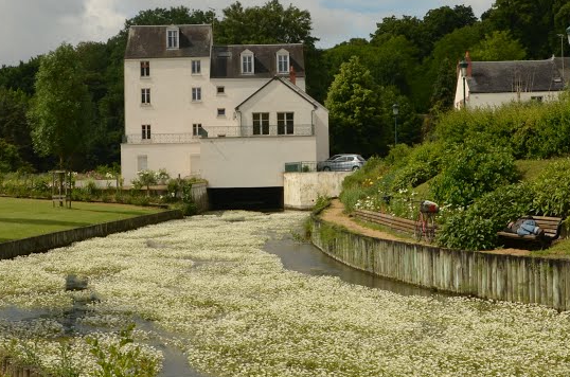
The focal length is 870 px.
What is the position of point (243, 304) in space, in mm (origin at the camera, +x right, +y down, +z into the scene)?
(-1022, 2813, 21077)

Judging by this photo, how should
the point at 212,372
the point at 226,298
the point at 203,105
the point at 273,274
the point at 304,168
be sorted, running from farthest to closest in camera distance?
1. the point at 203,105
2. the point at 304,168
3. the point at 273,274
4. the point at 226,298
5. the point at 212,372

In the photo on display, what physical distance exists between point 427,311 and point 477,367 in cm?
569

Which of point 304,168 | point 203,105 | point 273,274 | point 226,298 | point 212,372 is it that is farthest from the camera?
point 203,105

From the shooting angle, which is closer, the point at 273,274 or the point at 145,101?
the point at 273,274

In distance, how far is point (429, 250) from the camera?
24103mm

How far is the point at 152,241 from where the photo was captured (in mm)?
38524

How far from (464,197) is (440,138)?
37.5 ft

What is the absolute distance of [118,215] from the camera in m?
48.6

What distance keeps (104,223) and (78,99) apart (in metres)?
22.1

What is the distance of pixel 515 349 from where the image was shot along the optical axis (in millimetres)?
15673

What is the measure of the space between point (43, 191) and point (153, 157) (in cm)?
1250

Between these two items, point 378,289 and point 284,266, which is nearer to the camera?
point 378,289

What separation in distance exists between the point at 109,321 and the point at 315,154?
1926 inches

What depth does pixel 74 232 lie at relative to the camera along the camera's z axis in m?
38.1

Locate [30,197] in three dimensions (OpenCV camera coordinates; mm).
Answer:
(-17512, 622, 58857)

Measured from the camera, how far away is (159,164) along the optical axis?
7018 cm

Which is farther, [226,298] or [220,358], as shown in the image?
[226,298]

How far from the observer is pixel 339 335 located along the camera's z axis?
56.7ft

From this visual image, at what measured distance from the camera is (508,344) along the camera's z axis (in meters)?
16.1

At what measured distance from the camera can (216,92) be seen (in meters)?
77.6

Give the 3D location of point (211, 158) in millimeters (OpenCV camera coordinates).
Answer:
(-5690, -2330, 66644)

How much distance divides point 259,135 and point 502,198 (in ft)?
143
